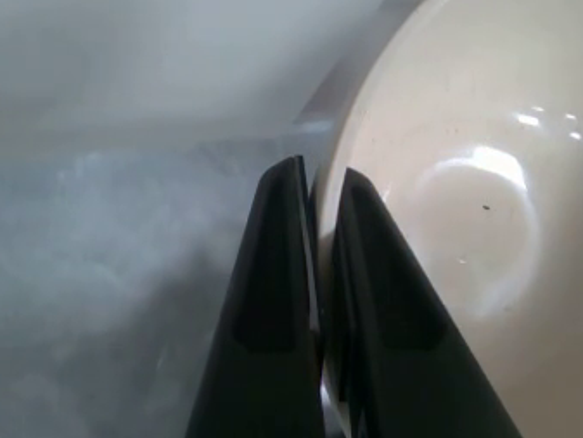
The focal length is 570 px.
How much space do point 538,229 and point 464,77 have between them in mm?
61

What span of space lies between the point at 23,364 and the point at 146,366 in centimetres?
15.2

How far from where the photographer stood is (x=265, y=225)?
98 mm

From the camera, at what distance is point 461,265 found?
0.589ft

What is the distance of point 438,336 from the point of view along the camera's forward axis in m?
0.080

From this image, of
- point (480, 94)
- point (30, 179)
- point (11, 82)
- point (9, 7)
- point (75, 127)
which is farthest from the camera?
point (30, 179)

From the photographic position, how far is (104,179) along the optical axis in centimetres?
75.1

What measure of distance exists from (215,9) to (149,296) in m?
0.467

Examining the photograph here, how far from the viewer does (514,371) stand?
175 millimetres

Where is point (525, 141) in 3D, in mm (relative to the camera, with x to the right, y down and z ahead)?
(71, -24, 173)

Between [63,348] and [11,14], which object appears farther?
[63,348]

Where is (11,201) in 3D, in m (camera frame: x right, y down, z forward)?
(-0.364, -0.022, 0.716)

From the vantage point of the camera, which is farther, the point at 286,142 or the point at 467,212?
the point at 286,142

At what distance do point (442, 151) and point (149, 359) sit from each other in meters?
0.651

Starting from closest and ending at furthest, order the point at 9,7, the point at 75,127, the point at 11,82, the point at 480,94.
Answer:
the point at 480,94 → the point at 9,7 → the point at 11,82 → the point at 75,127

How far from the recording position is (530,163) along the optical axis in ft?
0.578

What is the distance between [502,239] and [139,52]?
329 mm

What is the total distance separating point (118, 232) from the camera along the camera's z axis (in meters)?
0.749

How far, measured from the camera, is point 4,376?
27.19 inches

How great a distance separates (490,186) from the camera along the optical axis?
17.7 cm

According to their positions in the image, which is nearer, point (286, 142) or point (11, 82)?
point (11, 82)

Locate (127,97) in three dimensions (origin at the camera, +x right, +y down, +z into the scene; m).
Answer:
(-0.151, -0.111, 0.510)

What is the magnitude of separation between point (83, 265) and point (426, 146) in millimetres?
653
